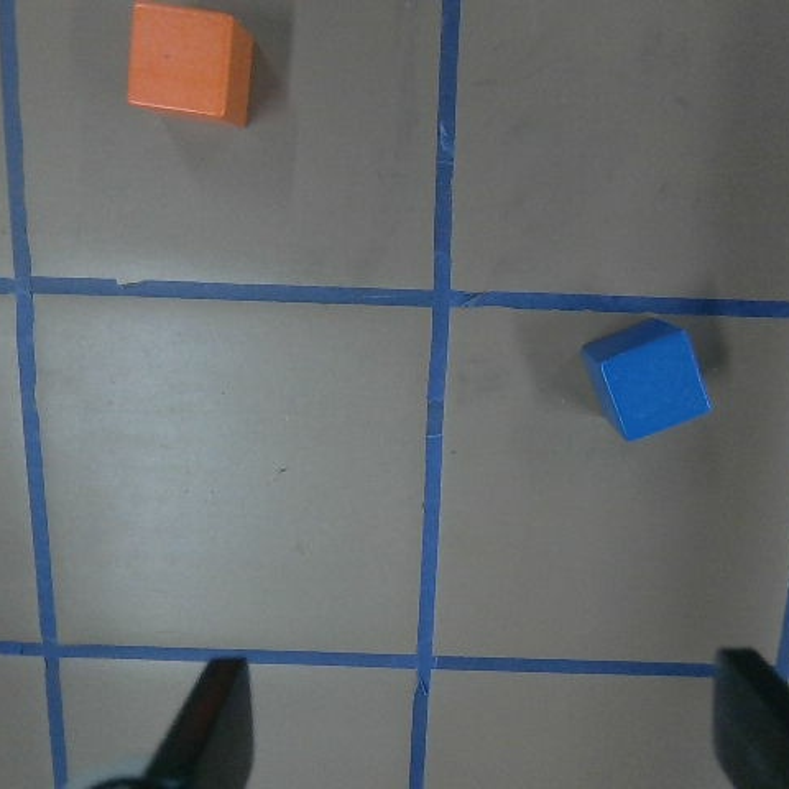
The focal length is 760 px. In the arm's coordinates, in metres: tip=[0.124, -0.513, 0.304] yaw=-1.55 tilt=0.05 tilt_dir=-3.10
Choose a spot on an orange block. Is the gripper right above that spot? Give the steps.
Orange block: at (189, 53)
Where the gripper would land: (441, 409)
Error right in the picture ~ -0.121 m
Error up in the picture ~ 0.191 m
Picture right, in the arm's axes = (cos(yaw), sin(yaw)) = (cos(-1.55), sin(-1.55)) = (0.021, -1.000)
Picture up, in the arm's axes = (-sin(yaw), cos(yaw)) = (1.000, 0.021)
Move = error right * picture right + error up * picture up = -0.121 * (0.021, -1.000) + 0.191 * (1.000, 0.021) = (0.188, 0.125) m
Target = tip + move = (0.124, -0.513) + (0.188, 0.125) = (0.312, -0.388) m
Distance to move = sqrt(0.188**2 + 0.125**2) = 0.226 m
Lined up (within 0.02 m)? 0.226 >= 0.02, so no
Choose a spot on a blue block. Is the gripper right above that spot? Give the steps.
Blue block: at (641, 369)
Where the gripper would land: (441, 409)
Error right in the picture ~ 0.106 m
Error up in the picture ~ 0.029 m
Picture right, in the arm's axes = (cos(yaw), sin(yaw)) = (cos(-1.55), sin(-1.55)) = (0.021, -1.000)
Picture up, in the arm's axes = (-sin(yaw), cos(yaw)) = (1.000, 0.021)
Move = error right * picture right + error up * picture up = 0.106 * (0.021, -1.000) + 0.029 * (1.000, 0.021) = (0.031, -0.105) m
Target = tip + move = (0.124, -0.513) + (0.031, -0.105) = (0.155, -0.618) m
Distance to move = sqrt(0.031**2 + (-0.105)**2) = 0.109 m
Lined up (within 0.02 m)? 0.109 >= 0.02, so no
